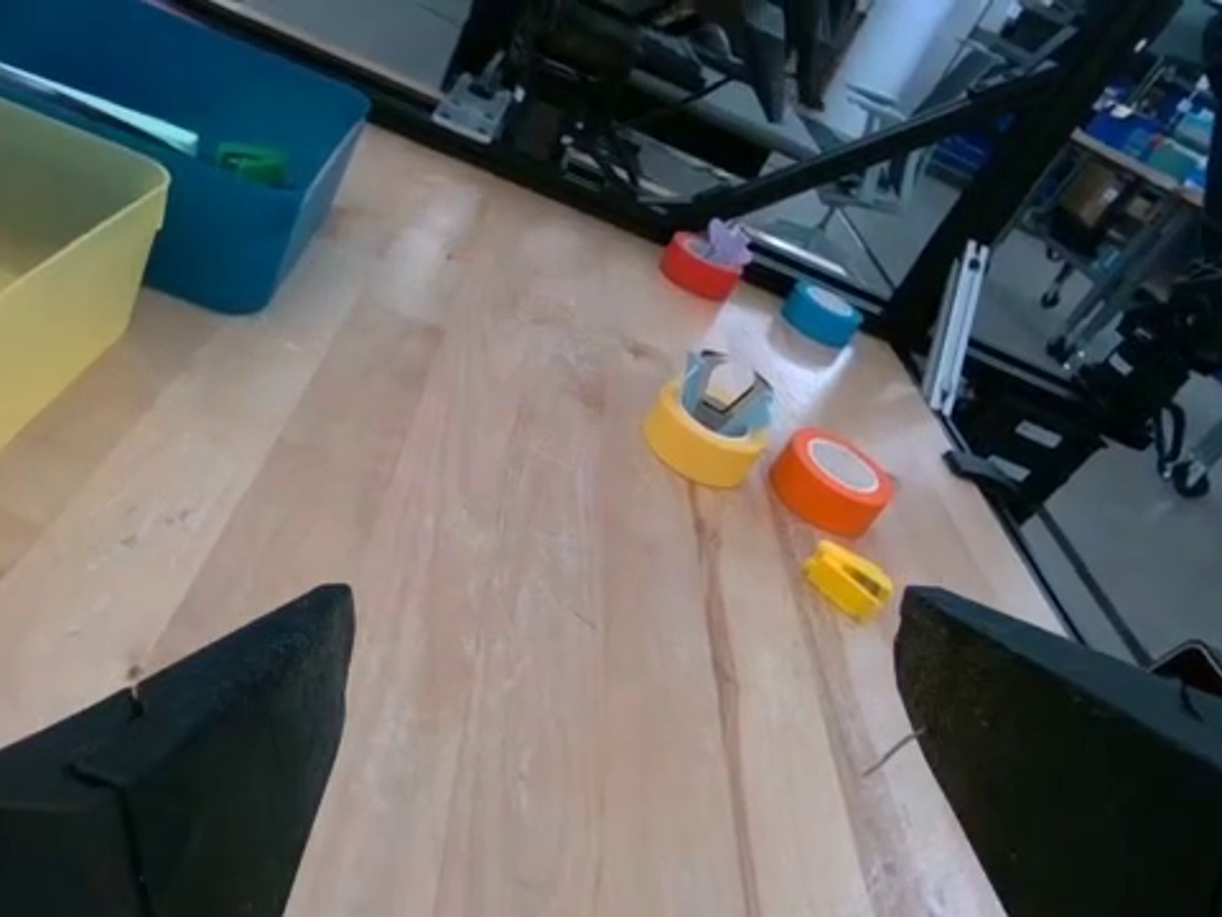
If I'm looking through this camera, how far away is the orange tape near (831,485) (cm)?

approx. 42.6cm

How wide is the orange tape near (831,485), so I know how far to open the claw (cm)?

approx. 5.9cm

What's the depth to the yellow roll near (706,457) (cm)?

approx. 41.4cm

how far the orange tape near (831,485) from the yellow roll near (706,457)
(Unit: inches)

approx. 2.7in

